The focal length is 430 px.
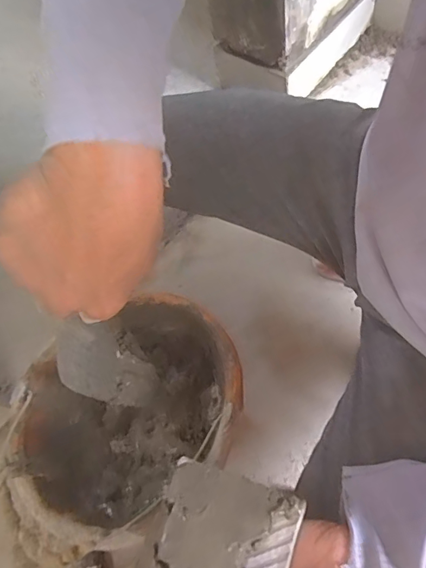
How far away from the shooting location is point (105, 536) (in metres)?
0.443

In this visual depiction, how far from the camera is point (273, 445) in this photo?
1.980ft

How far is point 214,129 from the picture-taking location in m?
0.467

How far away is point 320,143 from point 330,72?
0.560 m

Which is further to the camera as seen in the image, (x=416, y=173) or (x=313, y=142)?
(x=313, y=142)

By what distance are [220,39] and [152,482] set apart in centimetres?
75.4

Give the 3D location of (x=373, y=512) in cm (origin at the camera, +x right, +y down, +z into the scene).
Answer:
(11.5, 15.6, 28.5)

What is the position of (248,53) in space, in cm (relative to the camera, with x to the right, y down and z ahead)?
(7.9, -43.1, 77.1)

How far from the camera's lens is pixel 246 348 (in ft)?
2.168

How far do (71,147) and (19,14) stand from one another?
115.2 cm

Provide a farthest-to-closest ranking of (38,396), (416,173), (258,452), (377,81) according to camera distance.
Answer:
(377,81) > (258,452) > (38,396) > (416,173)

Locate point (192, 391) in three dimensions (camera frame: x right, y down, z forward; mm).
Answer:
(-13, 130, 543)

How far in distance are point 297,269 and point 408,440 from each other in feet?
1.345

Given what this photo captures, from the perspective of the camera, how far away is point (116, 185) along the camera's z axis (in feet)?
0.754

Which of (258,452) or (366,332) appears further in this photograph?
(258,452)

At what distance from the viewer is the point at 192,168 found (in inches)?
18.75

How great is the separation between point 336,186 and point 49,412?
403 mm

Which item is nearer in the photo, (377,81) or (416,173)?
(416,173)

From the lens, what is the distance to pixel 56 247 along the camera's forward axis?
9.57 inches

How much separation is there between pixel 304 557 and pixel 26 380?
35.4 centimetres

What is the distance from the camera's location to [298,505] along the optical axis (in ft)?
0.957

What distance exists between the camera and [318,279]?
68.8cm

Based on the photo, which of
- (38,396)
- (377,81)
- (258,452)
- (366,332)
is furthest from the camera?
(377,81)
